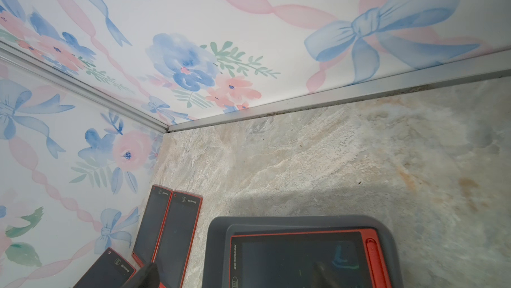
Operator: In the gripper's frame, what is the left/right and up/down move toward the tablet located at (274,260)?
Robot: 5.4 cm to the right / 15.9 cm down
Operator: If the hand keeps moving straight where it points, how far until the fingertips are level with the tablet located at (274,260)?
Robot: 13.2 cm
